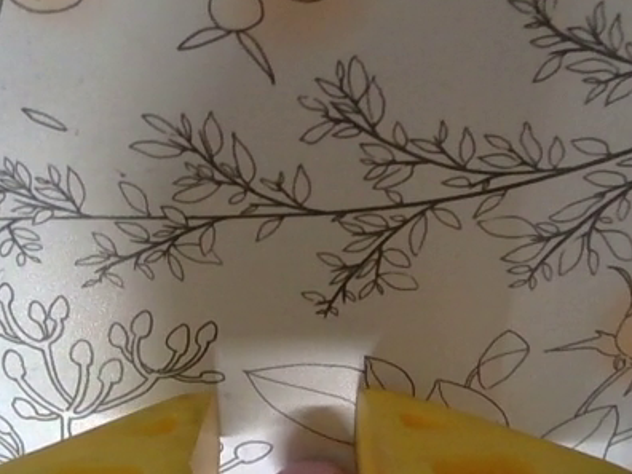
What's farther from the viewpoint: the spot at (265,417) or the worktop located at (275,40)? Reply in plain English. Between the spot at (265,417) and the worktop located at (275,40), the one lying at greater depth is the spot at (265,417).
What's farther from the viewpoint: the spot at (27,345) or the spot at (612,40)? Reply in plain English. Between the spot at (27,345) and the spot at (612,40), the one lying at greater depth is the spot at (27,345).
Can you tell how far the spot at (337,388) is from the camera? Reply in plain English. The camera sees the spot at (337,388) at a depth of 9.4 centimetres.
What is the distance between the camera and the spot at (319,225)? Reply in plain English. The spot at (319,225) is at a depth of 8.2 centimetres.
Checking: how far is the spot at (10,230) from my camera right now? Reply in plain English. The camera is separated from the spot at (10,230) by 8.3 centimetres.
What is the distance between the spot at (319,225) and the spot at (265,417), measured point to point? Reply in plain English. As the crow flies, the spot at (319,225) to the spot at (265,417) is 3.3 centimetres.
